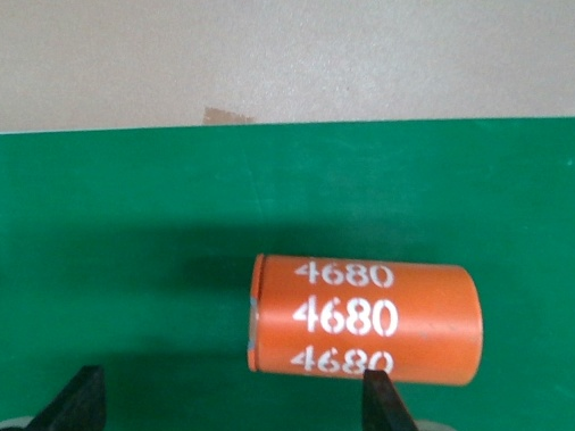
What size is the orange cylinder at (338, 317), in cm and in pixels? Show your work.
True span ~ 7.5 cm
Opposite edges: (251, 312), (482, 326)
Span in the image = sqrt((482 - 251)**2 + (326 - 312)**2) = 231 px
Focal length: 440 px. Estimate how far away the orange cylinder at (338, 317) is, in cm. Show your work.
Depth = focal length * true span / span in the image = 440 * 7.5 / 231 = 14.3 cm
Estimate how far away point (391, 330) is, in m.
0.142
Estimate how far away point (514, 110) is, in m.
0.239
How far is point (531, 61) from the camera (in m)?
0.235
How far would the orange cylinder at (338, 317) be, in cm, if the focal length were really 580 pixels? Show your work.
Depth = focal length * true span / span in the image = 580 * 7.5 / 231 = 18.8 cm
